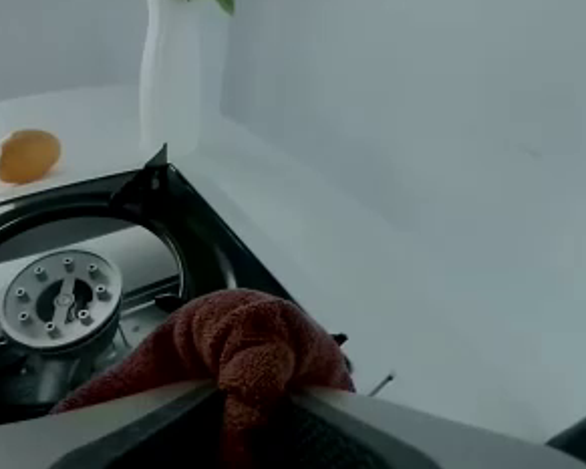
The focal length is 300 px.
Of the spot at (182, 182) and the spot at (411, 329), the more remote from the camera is the spot at (411, 329).
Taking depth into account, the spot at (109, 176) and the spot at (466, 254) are 82 centimetres apart.
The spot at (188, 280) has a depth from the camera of 16 centimetres.
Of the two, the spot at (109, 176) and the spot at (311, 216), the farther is the spot at (311, 216).
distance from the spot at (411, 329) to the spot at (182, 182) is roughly 25 centimetres
